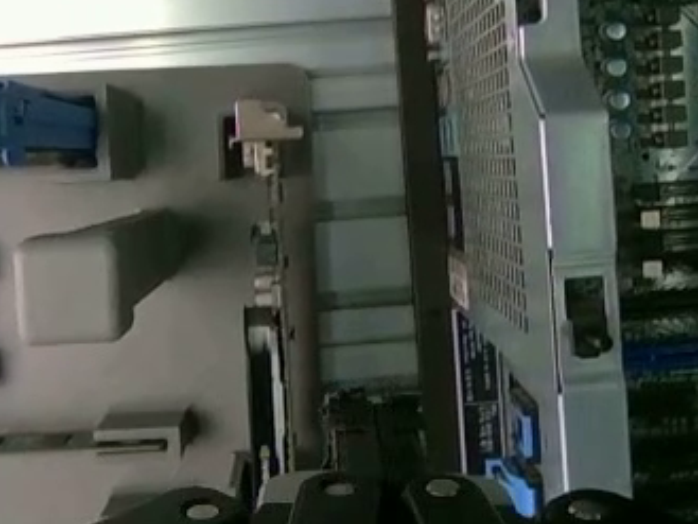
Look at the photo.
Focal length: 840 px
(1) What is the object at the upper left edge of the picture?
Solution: It is a blue plastic part, possibly a connector or latch, set in a grey holder.
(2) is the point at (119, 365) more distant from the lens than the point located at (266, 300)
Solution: yes
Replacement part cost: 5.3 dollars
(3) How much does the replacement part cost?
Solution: 5.3 dollars
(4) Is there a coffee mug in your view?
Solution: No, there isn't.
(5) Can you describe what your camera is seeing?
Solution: I see a grey plastic fixture holding a thin upright card on the left, a metal chassis with a perforated panel and circuitry on the right, and dark gripper parts along the bottom edge.
